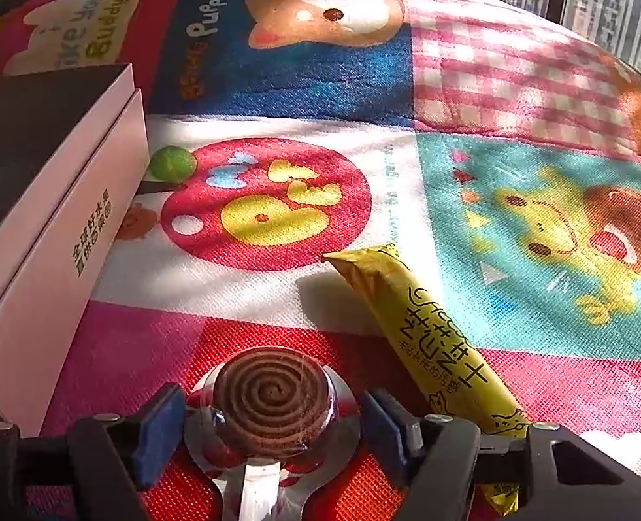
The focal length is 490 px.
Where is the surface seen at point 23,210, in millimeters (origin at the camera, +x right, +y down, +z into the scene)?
(-100, -18, 142)

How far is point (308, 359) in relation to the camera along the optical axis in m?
0.14

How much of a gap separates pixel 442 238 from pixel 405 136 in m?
0.11

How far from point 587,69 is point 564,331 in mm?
297

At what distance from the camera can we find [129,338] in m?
0.18

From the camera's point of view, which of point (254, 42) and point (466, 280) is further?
point (254, 42)

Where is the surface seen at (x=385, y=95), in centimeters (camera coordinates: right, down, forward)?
(5.0, -12.3, 34.8)

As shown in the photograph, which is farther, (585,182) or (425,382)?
(585,182)

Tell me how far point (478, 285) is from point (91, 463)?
0.19 m

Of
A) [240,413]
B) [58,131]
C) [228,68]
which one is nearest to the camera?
[240,413]

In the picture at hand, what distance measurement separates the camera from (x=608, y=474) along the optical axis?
70 mm

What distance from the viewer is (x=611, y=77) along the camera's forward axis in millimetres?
374

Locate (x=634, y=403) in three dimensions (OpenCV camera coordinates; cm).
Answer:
(13.8, 5.9, 17.4)

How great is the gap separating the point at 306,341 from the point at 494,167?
19.8 cm

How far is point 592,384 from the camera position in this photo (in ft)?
0.60

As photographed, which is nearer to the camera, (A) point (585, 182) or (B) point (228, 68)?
(A) point (585, 182)

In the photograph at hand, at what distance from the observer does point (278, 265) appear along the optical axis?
223 mm

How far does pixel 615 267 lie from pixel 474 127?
0.495 ft

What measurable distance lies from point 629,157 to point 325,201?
263 mm

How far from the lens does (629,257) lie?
0.25 meters

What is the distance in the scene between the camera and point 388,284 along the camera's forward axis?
0.19m

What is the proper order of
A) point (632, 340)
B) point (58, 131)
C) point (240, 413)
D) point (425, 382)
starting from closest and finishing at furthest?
point (240, 413) < point (425, 382) < point (632, 340) < point (58, 131)

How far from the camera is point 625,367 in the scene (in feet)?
0.62
